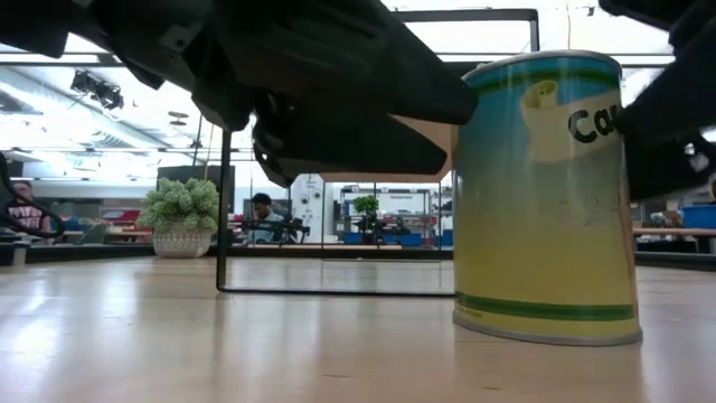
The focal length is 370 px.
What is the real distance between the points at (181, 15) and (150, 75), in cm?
5.0
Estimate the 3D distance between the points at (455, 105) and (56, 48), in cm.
20.7
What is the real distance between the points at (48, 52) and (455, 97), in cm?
20.8
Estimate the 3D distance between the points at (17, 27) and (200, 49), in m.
0.112
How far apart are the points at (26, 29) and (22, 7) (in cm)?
1.0
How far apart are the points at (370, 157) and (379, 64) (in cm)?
5.7
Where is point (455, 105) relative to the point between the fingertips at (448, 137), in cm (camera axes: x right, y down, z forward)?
-0.4, -0.6, -2.5
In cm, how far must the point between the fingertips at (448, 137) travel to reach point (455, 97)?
2.6
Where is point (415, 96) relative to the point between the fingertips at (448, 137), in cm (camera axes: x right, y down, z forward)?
-1.8, -0.8, -2.9
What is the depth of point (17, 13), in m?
0.168
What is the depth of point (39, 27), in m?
0.179
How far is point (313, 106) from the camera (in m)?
0.182
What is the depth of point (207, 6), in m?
0.130
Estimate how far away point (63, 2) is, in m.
0.147
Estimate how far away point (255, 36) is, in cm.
10.4
